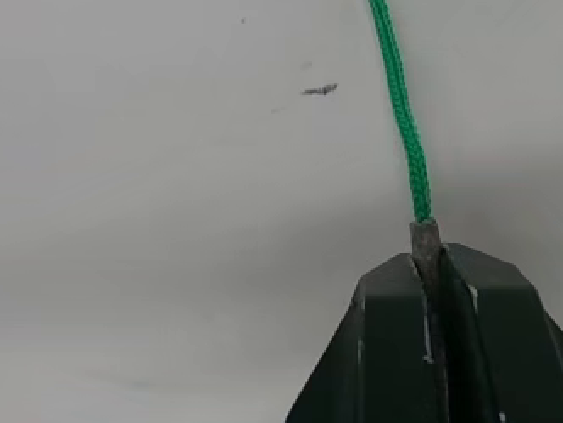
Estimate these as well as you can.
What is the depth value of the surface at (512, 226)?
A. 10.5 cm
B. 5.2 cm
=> A.
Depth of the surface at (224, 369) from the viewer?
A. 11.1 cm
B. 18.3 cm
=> A.
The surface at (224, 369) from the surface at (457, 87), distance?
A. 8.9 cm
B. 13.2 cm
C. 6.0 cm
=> C.
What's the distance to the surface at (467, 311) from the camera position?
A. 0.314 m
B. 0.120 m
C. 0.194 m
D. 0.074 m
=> D.
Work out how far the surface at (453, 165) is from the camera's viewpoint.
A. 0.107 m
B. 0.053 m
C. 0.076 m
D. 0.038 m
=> A.
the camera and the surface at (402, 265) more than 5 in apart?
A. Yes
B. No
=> B.
